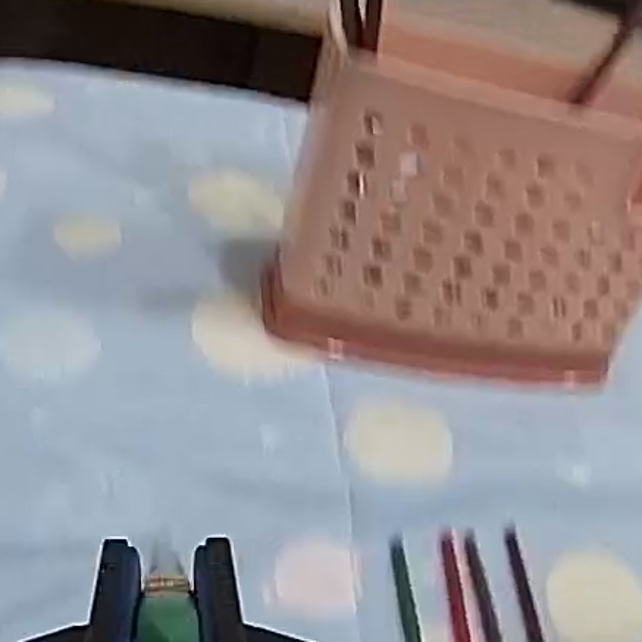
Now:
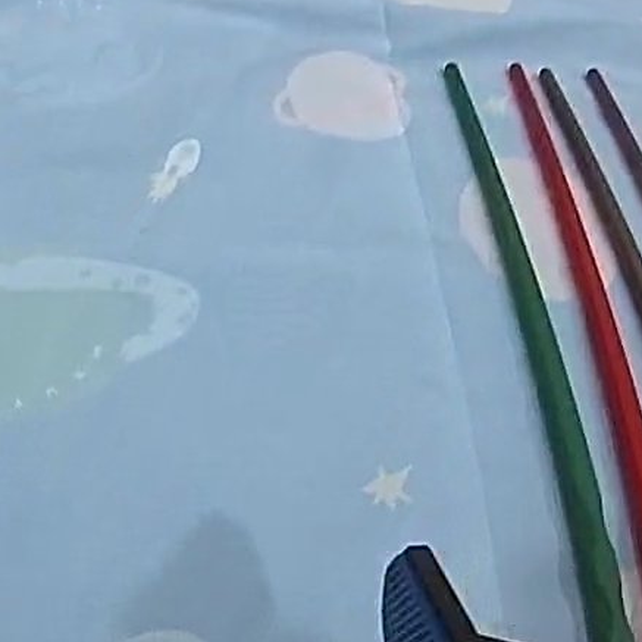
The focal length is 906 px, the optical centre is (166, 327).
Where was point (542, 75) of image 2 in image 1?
[466, 540]
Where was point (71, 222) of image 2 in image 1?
out of view
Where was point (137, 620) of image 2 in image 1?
out of view
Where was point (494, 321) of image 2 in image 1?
out of view
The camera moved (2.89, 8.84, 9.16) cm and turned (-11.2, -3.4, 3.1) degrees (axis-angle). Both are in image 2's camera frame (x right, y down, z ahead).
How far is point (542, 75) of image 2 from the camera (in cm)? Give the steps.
Same point in image 1: (466, 540)
Lens distortion: too large to triangulate
Estimated depth ≈ 25.3 cm
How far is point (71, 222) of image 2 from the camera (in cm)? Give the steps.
Same point in image 1: out of view, so can't triangulate
Estimated depth ≈ 20.7 cm
